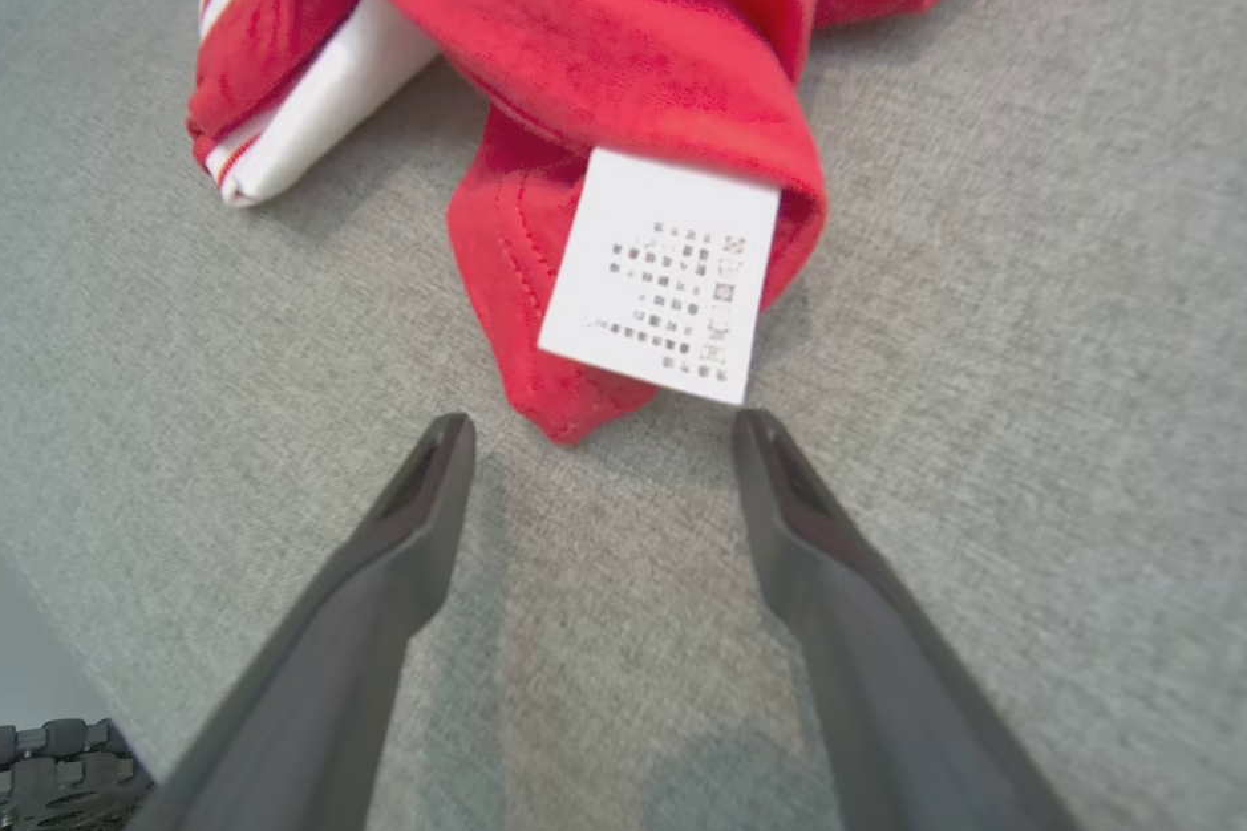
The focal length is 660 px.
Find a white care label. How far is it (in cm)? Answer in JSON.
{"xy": [660, 274], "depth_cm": 8.7}
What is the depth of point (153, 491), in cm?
13.4
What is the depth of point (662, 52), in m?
0.09
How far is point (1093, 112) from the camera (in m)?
0.10
